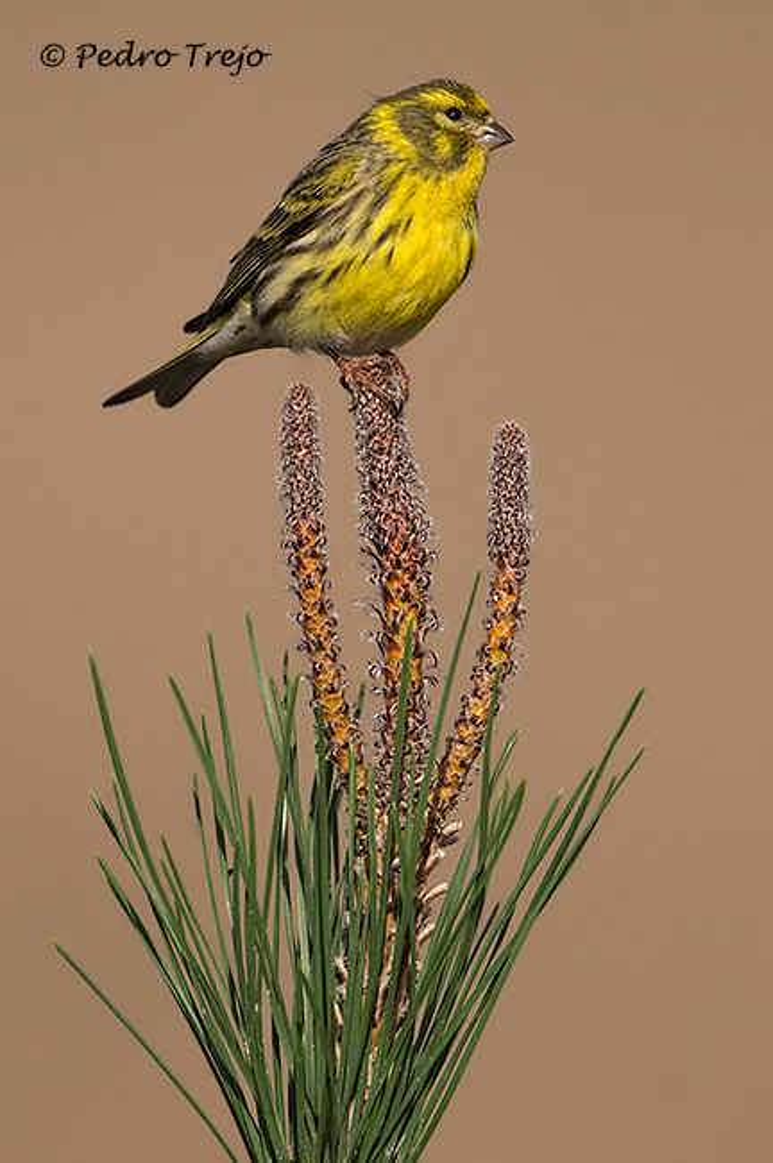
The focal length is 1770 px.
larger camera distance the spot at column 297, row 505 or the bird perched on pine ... The bird perched on pine
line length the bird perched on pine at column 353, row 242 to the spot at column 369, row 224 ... 0.6 cm
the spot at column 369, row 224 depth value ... 39.6 cm
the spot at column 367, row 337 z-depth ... 38.8 cm
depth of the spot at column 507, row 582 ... 27.8 cm
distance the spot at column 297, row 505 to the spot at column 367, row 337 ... 12.0 cm
